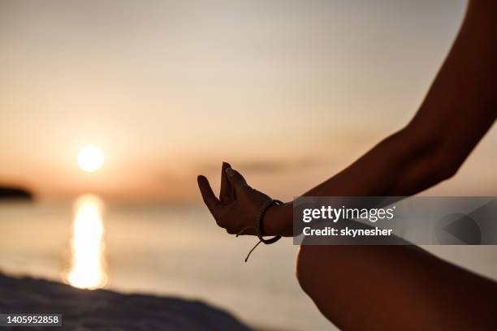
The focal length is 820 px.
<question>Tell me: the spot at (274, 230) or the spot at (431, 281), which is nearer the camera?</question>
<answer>spot at (431, 281)</answer>
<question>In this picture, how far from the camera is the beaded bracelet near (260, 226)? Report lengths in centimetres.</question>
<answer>104.4</answer>
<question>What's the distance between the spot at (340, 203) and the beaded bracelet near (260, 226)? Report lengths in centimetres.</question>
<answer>14.2</answer>
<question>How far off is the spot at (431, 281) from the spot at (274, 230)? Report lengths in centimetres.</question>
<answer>24.2</answer>
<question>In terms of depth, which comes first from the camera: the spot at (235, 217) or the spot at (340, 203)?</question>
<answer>spot at (340, 203)</answer>
